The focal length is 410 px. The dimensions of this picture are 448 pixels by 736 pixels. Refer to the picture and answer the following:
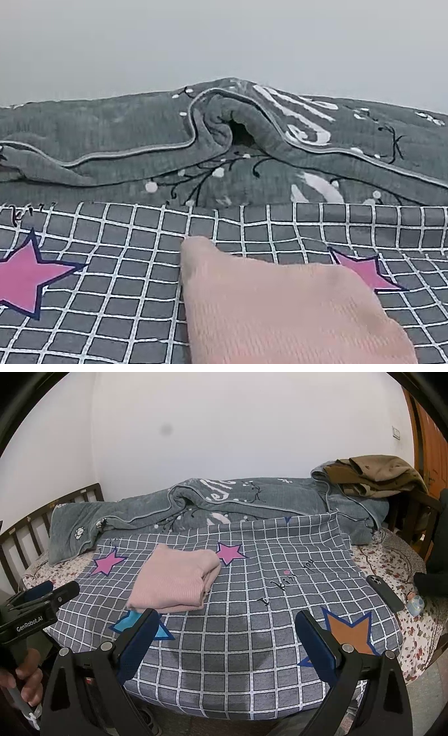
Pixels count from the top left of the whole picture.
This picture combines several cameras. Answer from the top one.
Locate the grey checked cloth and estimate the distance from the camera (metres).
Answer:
(45, 356), 0.341 metres

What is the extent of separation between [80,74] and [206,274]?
81.4 centimetres

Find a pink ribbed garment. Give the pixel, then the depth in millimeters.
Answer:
[295,339], 314 millimeters

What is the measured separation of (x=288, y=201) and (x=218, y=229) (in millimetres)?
124

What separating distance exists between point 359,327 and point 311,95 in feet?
2.338

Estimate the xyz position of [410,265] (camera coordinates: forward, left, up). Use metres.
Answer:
(0.560, -0.284, -0.115)

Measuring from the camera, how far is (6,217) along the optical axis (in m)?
0.552

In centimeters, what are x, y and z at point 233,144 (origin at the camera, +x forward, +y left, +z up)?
(70.8, -1.6, 6.7)

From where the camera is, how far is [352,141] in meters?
0.716

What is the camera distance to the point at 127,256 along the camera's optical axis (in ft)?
1.772

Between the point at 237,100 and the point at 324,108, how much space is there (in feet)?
0.739

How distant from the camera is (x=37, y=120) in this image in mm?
719

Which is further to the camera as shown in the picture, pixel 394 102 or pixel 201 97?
pixel 394 102

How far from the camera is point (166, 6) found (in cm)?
95.8

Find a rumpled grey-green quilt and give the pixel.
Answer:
(111, 152)

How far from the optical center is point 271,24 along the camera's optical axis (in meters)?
0.955

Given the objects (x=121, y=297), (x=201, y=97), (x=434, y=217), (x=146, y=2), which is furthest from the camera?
(x=146, y=2)

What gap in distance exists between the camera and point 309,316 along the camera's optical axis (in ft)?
1.181

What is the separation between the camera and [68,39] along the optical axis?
995 mm

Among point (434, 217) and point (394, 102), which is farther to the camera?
point (394, 102)
